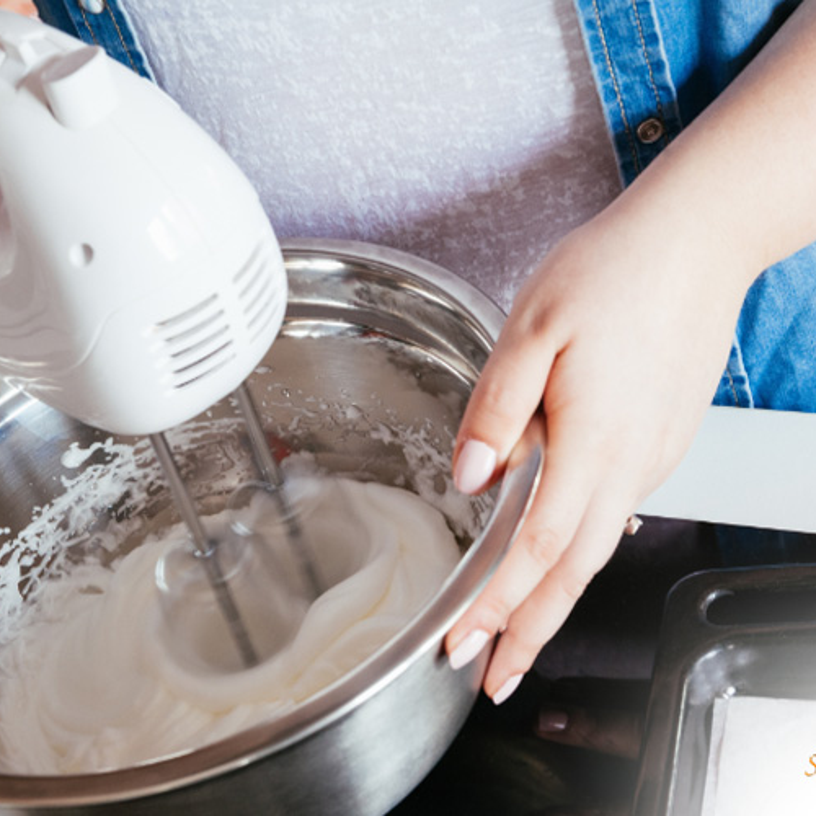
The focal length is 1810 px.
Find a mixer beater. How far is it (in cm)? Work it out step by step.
Location: (235, 567)
Endpoints: (235, 390), (239, 668)
Span in pixels = sqrt((239 - 235)**2 + (668 - 390)**2) = 278 px
Physical span ~ 10.5 cm
Depth = focal length * physical span / span in pixels = 1810 * 10.5 / 278 = 68.4 cm
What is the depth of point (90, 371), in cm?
53.4
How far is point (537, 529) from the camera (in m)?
0.552
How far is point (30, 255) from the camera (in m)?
0.522
